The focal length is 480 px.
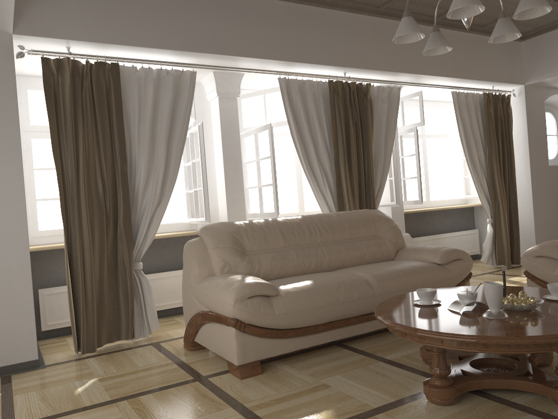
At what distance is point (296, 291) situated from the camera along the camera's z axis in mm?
3031

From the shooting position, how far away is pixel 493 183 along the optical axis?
19.8 ft

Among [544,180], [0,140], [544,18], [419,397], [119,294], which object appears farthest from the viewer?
[544,180]

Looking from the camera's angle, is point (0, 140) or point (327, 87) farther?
point (327, 87)

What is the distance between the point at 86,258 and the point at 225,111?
1943 millimetres

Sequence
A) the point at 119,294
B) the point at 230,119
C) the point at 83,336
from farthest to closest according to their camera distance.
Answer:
the point at 230,119
the point at 119,294
the point at 83,336

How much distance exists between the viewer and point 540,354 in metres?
2.61

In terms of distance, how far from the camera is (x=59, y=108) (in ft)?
11.8

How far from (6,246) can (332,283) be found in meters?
2.20

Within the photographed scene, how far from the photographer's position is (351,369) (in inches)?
112

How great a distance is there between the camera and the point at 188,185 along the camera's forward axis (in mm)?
4925

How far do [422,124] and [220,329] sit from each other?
3.88 metres

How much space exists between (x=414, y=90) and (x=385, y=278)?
3.49 metres

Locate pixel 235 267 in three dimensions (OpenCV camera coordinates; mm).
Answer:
(-306, 405, 3372)

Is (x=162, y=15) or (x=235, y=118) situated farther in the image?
(x=235, y=118)

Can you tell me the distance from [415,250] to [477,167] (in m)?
2.56

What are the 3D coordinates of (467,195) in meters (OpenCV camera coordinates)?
(2.74, -0.20, 7.01)

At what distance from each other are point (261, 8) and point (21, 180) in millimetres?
2472

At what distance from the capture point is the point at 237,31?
13.7 ft

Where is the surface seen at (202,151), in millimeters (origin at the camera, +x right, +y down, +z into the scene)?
(-684, -522, 4346)

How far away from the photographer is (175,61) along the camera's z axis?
401 centimetres

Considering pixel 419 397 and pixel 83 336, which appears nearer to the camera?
pixel 419 397

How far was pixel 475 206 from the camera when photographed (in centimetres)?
668
